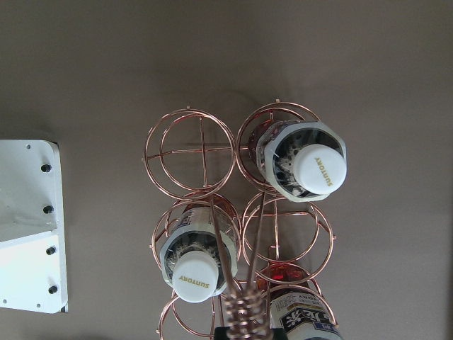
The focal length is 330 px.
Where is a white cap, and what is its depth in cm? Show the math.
Location: (195, 273)
Edge pixels: (195, 251), (195, 302)
Size in pixels = 302 - 251 = 51 px
True size ≈ 3.3 cm
Depth = focal length · true size / size in pixels = 330 · 3.3 / 51 = 21.4 cm
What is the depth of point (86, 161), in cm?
46.9
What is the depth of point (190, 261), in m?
0.223
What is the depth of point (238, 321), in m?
0.146
